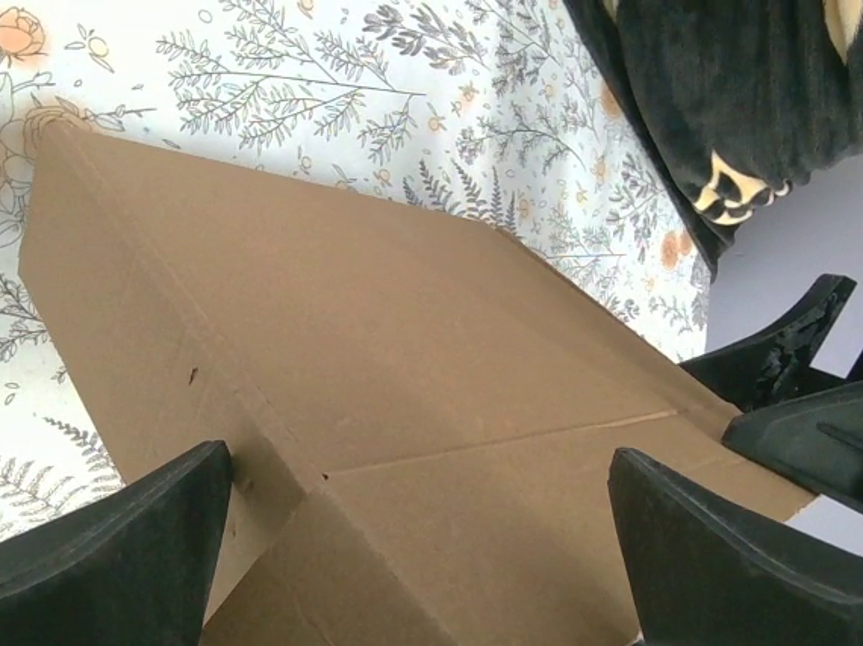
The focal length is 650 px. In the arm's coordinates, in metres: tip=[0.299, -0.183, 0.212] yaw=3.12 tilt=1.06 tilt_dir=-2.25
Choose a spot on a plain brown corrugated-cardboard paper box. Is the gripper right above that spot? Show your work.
Plain brown corrugated-cardboard paper box: pixel (305, 321)
Where the gripper would land: (418, 450)
Offset right in the picture ≈ 0.004 m
Offset up in the picture ≈ 0.028 m
Picture right, in the arm's axes = (cos(yaw), sin(yaw)) = (cos(3.12), sin(3.12)) = (-1.000, 0.022)
Picture up, in the arm's axes = (-sin(yaw), cos(yaw)) = (-0.022, -1.000)
Move = offset right · picture right + offset up · picture up = 0.004 · (-1.000, 0.022) + 0.028 · (-0.022, -1.000) = (-0.005, -0.028) m
New position = tip + move = (0.299, -0.183) + (-0.005, -0.028) = (0.294, -0.211) m
Distance to move = √((-0.005)² + (-0.028)²) = 0.028 m
Lined up (within 0.02 m)? 0.028 ≥ 0.02, so no
